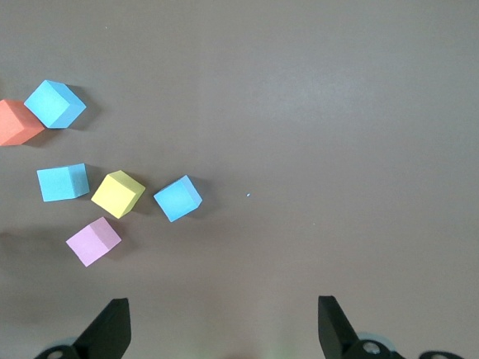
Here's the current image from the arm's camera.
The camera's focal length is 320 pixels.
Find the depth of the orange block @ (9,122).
57 centimeters.

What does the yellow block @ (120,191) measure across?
7 centimeters.

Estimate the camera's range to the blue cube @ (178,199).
59 centimeters.

